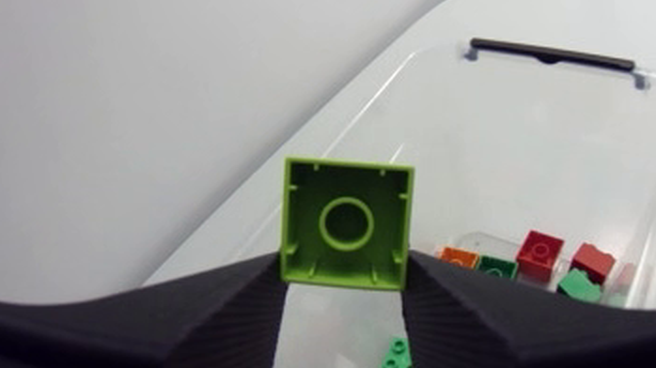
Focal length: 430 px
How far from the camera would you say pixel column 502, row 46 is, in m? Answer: ~0.232 m
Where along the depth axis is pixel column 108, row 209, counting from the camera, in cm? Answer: ~42.8 cm
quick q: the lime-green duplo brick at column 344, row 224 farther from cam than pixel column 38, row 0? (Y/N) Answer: N
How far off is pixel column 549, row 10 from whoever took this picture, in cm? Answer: ~55.1 cm
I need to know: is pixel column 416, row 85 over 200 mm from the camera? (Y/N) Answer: Y
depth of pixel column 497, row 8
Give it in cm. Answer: ~60.4 cm
